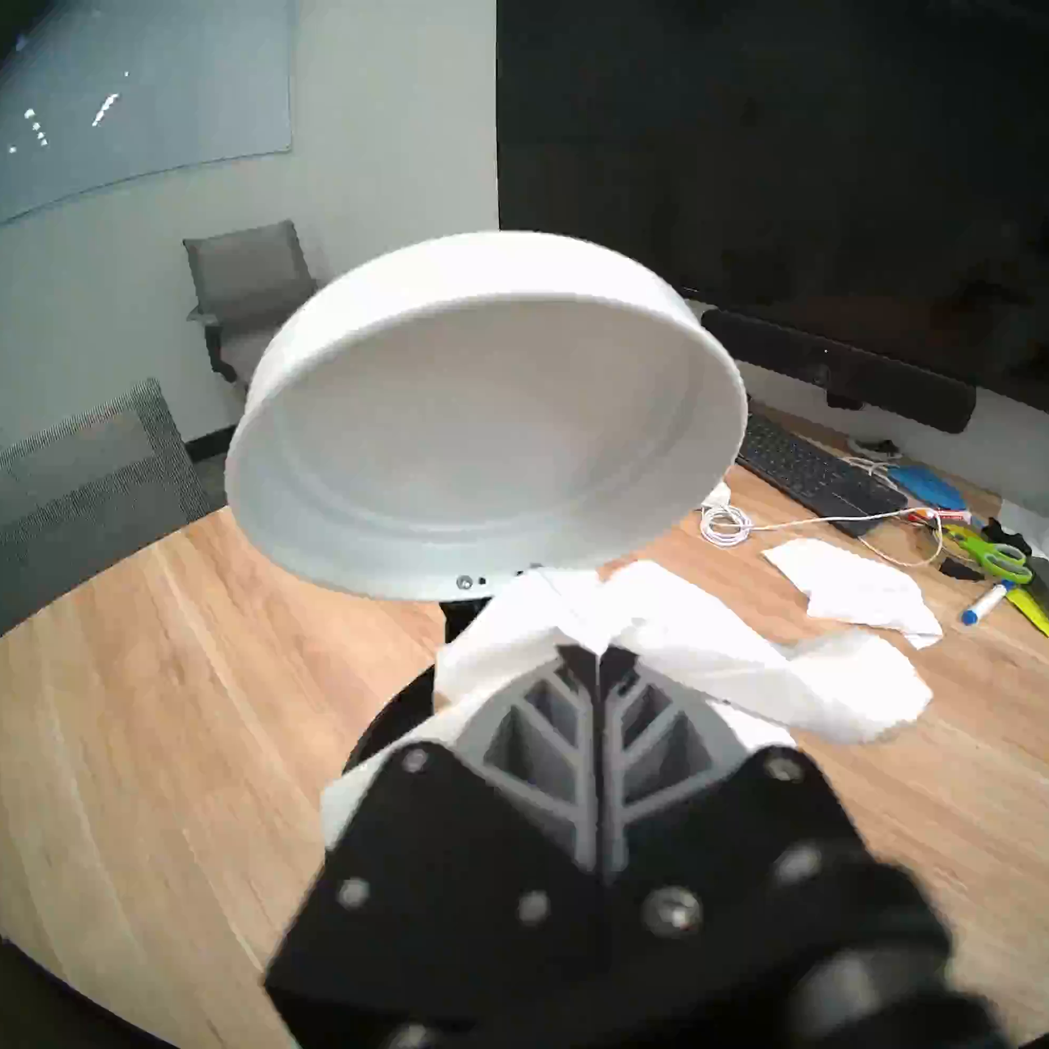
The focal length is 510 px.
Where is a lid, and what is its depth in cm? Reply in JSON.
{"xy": [484, 406], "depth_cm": 19.4}
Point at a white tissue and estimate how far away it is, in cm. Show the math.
Location: (845, 588)
Opposite edges: (769, 560), (940, 626)
Span in pixels = √((940 - 769)² + (626 - 560)²) = 183 px
Physical span ≈ 21.1 cm
Depth = focal length · physical span / span in pixels = 510 · 21.1 / 183 = 58.8 cm
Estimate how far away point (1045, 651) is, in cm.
54.5
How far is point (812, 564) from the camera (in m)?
0.64
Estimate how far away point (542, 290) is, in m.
0.11
